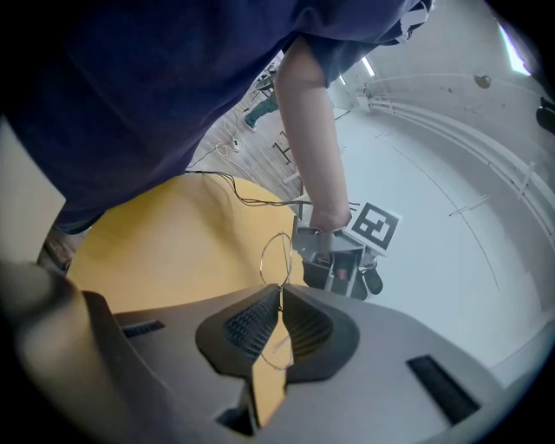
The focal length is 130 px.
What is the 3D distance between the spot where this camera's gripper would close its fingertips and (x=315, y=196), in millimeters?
158

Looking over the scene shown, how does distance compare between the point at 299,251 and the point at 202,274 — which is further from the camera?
the point at 202,274

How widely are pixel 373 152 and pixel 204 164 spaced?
2.984m

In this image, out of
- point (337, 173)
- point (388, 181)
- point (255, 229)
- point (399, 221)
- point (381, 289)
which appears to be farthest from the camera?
point (388, 181)

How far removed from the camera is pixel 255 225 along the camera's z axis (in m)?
0.427

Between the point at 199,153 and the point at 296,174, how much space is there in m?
1.748

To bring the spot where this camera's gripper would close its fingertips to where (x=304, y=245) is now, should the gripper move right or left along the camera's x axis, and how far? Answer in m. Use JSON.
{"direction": "right", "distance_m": 0.047}

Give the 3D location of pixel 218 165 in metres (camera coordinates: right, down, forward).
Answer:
(-0.718, -0.661, 1.385)

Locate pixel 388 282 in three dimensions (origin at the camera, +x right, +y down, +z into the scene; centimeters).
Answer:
(102.6, 57.4, 96.6)

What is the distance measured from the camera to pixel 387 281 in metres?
0.976

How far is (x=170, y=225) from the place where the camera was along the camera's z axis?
227 mm

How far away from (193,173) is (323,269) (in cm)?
37.8

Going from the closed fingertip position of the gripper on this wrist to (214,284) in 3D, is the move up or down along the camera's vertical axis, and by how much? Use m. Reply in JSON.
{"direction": "down", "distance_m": 0.087}

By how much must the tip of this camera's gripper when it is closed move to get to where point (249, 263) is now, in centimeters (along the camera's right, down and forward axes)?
(-7.8, 6.5, 25.0)

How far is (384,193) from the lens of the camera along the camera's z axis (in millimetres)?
1541

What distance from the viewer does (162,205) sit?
223 mm

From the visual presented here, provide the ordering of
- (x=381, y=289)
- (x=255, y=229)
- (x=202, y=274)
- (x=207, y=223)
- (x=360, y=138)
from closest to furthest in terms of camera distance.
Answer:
(x=202, y=274) → (x=207, y=223) → (x=255, y=229) → (x=381, y=289) → (x=360, y=138)

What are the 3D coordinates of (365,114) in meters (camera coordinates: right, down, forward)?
(2.654, -3.300, 2.945)

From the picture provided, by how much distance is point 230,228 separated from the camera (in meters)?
0.346

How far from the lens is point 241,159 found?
1734mm

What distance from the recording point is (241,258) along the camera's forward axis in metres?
0.343

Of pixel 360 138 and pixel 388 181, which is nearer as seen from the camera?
pixel 388 181

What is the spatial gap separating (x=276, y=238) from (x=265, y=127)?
3.402m

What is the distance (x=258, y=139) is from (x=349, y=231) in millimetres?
2803

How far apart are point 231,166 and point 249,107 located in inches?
88.37

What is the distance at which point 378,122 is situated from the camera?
2481mm

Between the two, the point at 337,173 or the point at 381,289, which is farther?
the point at 381,289
